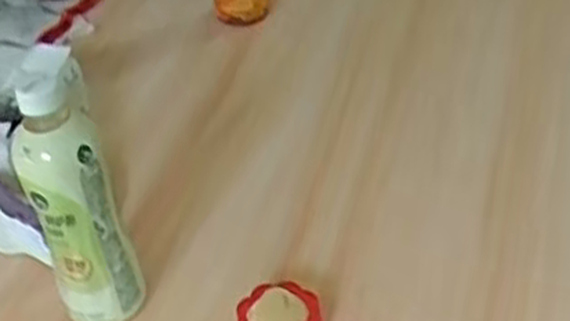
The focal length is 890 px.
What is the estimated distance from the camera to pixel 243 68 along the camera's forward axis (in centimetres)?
105.8

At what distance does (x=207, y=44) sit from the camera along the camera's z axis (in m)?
1.07

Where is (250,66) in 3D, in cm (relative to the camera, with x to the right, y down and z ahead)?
(-4.1, -11.1, 105.7)

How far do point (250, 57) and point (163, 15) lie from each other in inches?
6.14

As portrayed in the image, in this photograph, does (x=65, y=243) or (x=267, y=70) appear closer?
(x=65, y=243)

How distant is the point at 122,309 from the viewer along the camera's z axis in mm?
690

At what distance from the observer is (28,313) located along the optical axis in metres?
0.72

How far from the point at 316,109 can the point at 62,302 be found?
0.47 m

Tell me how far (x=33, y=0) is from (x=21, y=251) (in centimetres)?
44.8

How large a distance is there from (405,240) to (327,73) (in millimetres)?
363

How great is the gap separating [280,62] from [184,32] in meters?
0.14

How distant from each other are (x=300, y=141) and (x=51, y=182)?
49.2 cm

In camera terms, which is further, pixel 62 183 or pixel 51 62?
pixel 51 62

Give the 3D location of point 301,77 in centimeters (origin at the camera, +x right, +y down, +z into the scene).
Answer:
(2.0, -9.9, 106.2)

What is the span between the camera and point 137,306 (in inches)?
27.61

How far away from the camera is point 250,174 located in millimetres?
886

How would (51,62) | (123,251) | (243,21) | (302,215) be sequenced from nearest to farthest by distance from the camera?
(123,251), (302,215), (51,62), (243,21)

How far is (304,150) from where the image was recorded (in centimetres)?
104.7

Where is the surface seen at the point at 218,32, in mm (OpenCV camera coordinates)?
(-78, -152, 1057)

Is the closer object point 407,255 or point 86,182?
point 86,182

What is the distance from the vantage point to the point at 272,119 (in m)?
1.08

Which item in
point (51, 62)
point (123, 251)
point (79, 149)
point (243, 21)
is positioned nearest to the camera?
point (79, 149)

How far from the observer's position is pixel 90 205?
632 mm
